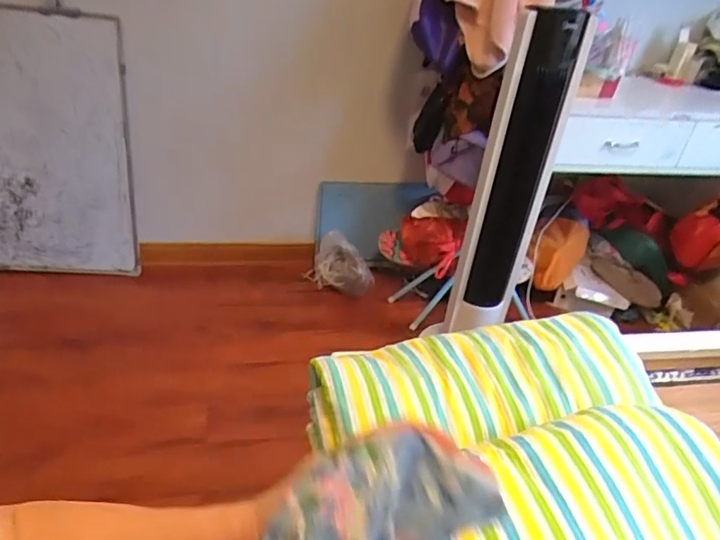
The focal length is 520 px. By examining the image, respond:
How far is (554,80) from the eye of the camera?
49.34 inches

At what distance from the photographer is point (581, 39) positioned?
119.9 centimetres

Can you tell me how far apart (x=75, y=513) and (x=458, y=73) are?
149.2cm

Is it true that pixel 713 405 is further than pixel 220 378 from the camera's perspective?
No

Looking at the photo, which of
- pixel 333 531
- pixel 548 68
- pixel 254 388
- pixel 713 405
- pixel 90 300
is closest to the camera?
pixel 333 531

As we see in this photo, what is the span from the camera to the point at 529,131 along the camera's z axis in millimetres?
1322

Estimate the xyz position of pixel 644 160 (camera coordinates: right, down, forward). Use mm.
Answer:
(862, -333, 1617)

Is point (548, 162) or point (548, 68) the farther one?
point (548, 162)

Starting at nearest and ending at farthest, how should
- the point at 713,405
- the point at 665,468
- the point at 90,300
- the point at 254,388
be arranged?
the point at 665,468
the point at 713,405
the point at 254,388
the point at 90,300

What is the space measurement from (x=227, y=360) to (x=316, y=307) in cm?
45.2

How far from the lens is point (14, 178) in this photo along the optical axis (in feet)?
6.05

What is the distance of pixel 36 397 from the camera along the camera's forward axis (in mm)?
1591

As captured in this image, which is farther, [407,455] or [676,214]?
[676,214]

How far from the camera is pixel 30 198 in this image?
1865 mm

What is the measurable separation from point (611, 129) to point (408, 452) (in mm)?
1436

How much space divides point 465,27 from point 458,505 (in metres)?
1.42

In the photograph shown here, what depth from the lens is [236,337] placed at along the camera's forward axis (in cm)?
170.5

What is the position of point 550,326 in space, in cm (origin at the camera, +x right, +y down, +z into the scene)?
(33.6, 9.9, 93.4)

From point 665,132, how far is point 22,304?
2.18 m

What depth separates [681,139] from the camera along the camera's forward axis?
158.7cm

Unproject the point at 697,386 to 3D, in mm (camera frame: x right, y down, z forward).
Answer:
(688, 239, 1094)

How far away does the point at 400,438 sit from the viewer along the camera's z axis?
315 millimetres

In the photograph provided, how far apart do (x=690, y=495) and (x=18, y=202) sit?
2.13 meters
